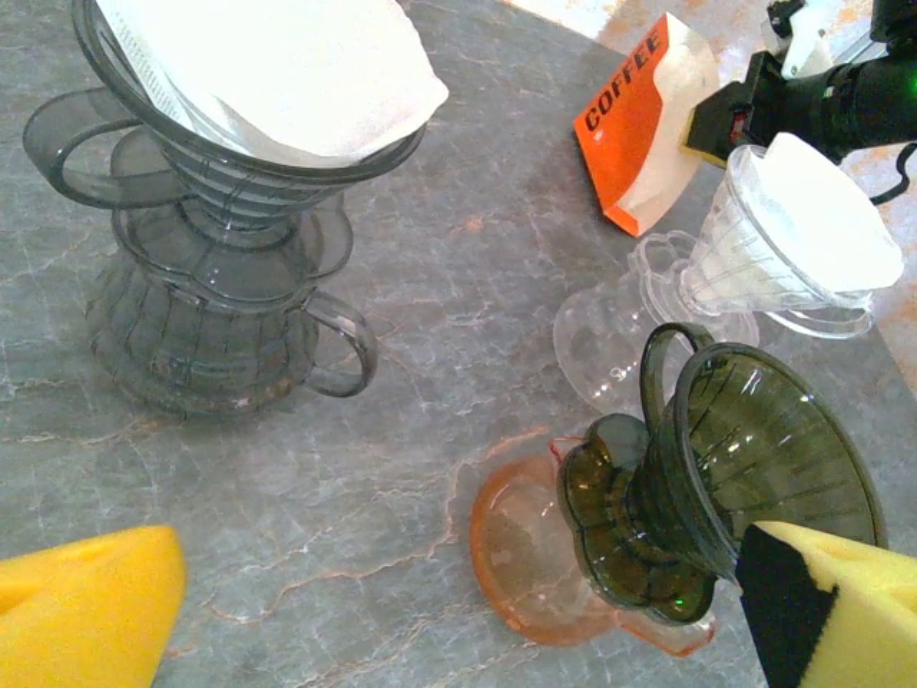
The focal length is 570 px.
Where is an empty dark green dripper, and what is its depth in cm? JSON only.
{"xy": [745, 473], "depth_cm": 25.4}
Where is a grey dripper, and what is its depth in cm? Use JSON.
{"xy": [229, 172], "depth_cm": 16.3}
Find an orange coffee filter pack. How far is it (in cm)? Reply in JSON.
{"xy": [645, 129], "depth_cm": 47.2}
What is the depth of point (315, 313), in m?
0.247
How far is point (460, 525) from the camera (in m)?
0.320
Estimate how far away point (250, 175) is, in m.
0.161
